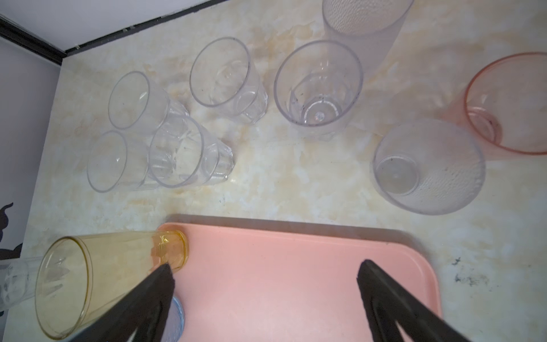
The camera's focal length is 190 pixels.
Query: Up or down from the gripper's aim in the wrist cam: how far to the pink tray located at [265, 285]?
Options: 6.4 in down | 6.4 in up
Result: 6.4 in down
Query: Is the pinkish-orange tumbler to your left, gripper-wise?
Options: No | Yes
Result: No
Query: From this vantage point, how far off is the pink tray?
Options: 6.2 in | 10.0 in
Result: 10.0 in
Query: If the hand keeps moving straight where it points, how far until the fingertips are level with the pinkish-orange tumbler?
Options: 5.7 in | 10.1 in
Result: 5.7 in
